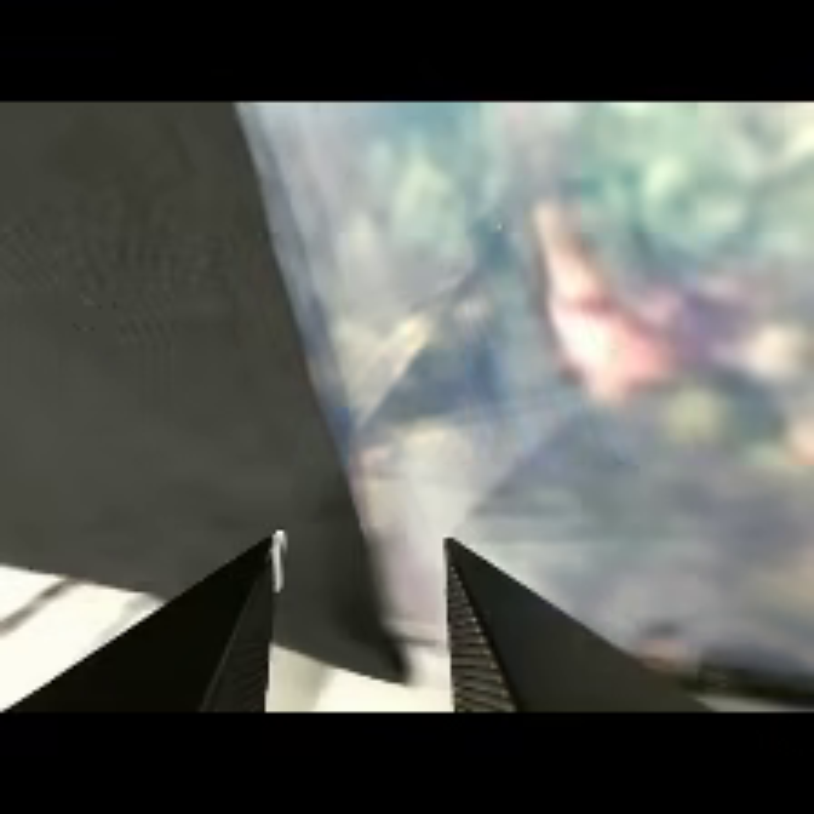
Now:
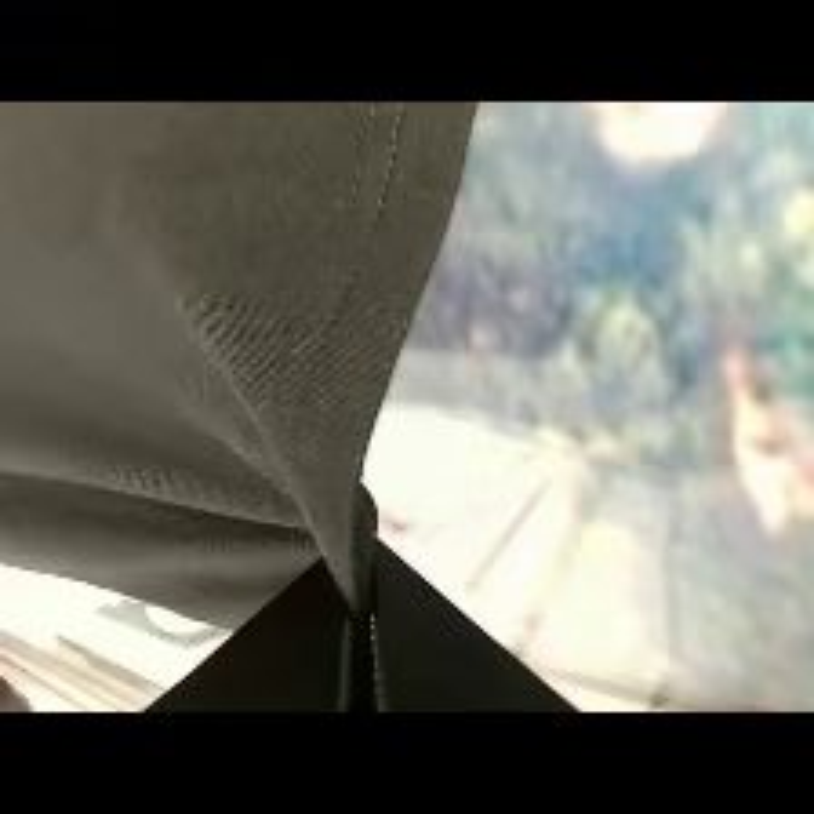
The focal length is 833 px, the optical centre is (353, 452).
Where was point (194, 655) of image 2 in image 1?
[3, 656]
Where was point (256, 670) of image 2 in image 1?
on the gripper
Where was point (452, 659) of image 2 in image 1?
on the gripper
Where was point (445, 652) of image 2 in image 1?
on the gripper
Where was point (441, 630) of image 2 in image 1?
on the gripper
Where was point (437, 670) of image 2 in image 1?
on the gripper
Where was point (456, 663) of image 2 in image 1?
on the gripper
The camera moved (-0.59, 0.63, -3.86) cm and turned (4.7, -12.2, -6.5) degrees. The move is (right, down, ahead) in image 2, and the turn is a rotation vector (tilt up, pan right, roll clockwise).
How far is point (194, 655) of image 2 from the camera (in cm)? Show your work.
Same point in image 1: (3, 656)
Lens distortion: small
Corrected for the turn = (3, 656) rotated by (-4.7, 12.2, 6.5) degrees = (169, 684)
Parallax in y = 684 - 655 = 29 px
Pixels from centre = 684 - 452 = 232 px
Depth = (focal length · move down - pixels from centre · move ahead) / parallax = (833 · 0.63 - 232 · (-3.86)) / 29 = (524.79 - (-895.52)) / 29 = 1420.31 / 29 = 49.0 cm
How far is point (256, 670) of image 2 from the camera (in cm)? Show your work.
Same point in image 1: it moves with the camera, so can't triangulate
Estimated depth ≈ 13.1 cm
